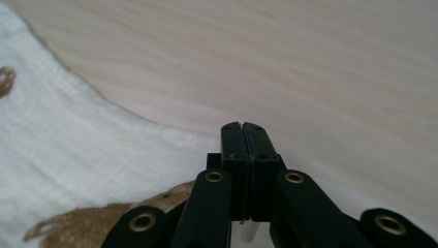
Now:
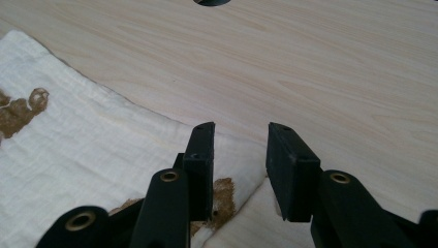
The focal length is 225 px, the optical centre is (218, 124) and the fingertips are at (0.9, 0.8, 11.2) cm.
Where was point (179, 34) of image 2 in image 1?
[185, 18]
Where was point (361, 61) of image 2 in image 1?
[373, 53]
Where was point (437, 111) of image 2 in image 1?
out of view
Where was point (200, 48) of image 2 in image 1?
[208, 32]
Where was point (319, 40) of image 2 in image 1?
[331, 31]
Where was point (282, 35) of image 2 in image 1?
[293, 24]
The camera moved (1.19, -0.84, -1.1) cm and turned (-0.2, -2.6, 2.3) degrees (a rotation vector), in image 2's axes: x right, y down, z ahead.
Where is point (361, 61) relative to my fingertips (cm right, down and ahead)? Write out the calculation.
In image 1: (373, 53)
Lens distortion: small
Without the rotation = (373, 53) rotated by (0.2, 2.6, -2.3) degrees = (386, 43)
Parallax in x = 386 − 361 = 25 px
Pixels from centre = 386 − 218 = 168 px
Depth = (focal length × move right − pixels from centre × move ahead) / parallax = (225 × 1.19 − 168 × (-1.1)) / 25 = (267.75 − (-184.8)) / 25 = 452.55 / 25 = 18.1 cm
Right of the camera = (x − centre x) × depth / focal length = (361 − 218) × 18.1 / 225 = 11.5 cm
Down from the camera = (y − centre y) × depth / focal length = (61 − 124) × 18.1 / 225 = -5.1 cm
From the fingertips = (right, down, depth) − fingertips = (11.5, -5.1, 18.1) − (0.9, 0.8, 11.2) = (10.6, -5.9, 6.9) cm
Between the fingers? no
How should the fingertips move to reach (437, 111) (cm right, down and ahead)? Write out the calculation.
In image 1: out of view, so can't triangulate
Depth by eye ≈ 16.2 cm
Right of the camera = (x − centre x) × depth / focal length = (437 − 218) × 16.2 / 225 = 15.8 cm
Down from the camera = (y − centre y) × depth / focal length = (111 − 124) × 16.2 / 225 = -0.9 cm
From the fingertips = (right, down, depth) − fingertips = (15.8, -0.9, 16.2) − (0.9, 0.8, 11.2) = (14.9, -1.7, 5.0) cm
Between the fingers? no
